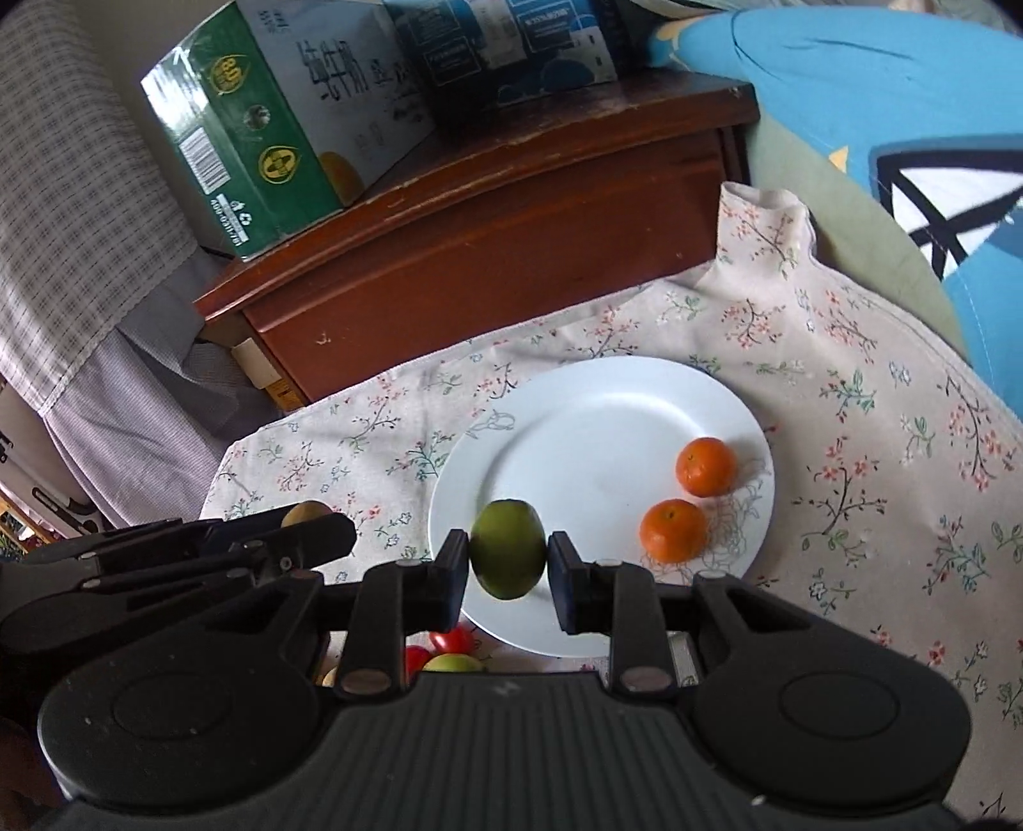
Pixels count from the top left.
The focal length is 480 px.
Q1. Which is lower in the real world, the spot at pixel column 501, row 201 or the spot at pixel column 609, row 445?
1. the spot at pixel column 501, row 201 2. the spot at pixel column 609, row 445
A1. 2. the spot at pixel column 609, row 445

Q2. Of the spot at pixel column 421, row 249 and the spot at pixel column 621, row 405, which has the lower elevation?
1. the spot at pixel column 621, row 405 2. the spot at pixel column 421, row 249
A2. 1. the spot at pixel column 621, row 405

